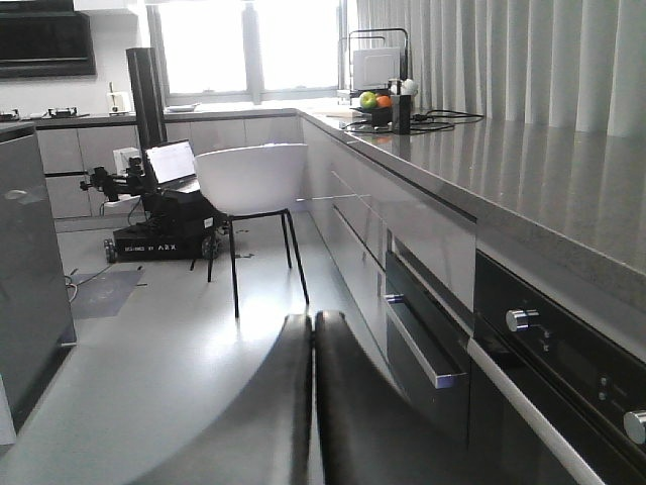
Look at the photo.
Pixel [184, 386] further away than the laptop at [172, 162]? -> no
